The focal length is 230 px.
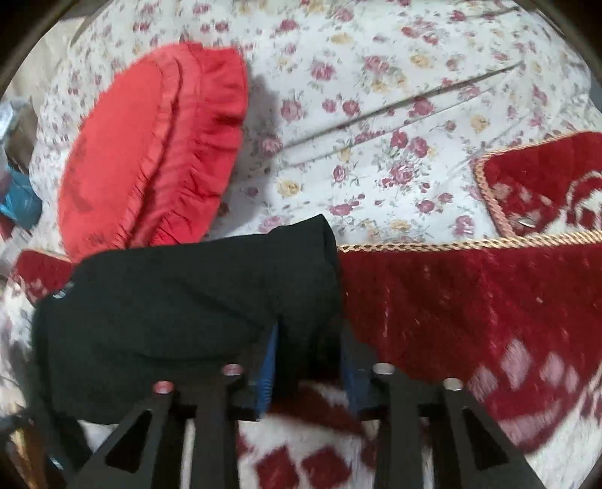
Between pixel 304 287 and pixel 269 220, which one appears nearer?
pixel 304 287

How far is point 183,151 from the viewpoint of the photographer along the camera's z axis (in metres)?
0.170

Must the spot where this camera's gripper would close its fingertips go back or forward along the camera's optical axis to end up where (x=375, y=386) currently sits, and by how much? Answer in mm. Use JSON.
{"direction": "back", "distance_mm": 59}

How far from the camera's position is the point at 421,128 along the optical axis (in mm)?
206

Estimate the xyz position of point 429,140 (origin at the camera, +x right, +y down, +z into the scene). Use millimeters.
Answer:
(147, -146, 212)

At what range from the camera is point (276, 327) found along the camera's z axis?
0.361 ft

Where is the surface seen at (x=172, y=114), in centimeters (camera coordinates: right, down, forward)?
(-12.0, -14.0, 15.4)

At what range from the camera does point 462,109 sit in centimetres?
17.8

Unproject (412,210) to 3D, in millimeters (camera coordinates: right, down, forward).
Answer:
(112, -57, 213)

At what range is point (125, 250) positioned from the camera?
0.591ft

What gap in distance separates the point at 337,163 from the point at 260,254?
0.538ft

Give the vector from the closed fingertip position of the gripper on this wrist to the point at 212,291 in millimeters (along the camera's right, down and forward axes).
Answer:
(-58, -21, 8)

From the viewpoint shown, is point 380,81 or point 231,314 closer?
point 231,314

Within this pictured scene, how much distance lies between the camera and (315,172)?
0.849 ft

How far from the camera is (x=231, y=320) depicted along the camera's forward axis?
12.5 cm

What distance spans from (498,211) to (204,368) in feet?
0.918

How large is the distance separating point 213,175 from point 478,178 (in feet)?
0.914

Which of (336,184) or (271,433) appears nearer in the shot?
(271,433)

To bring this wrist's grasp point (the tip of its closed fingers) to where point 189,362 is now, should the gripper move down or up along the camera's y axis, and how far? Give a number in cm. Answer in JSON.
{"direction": "down", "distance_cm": 2.0}

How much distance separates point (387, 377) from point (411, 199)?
206 mm

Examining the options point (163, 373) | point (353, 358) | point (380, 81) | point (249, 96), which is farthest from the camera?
point (249, 96)

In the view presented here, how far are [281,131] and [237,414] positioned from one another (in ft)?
0.864

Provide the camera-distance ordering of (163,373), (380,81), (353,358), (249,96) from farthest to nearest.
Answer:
(249,96)
(380,81)
(163,373)
(353,358)

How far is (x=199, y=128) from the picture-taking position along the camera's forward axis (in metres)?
0.170

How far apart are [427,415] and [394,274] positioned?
0.304 feet

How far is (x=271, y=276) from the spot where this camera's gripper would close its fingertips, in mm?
37

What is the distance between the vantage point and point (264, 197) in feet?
0.907
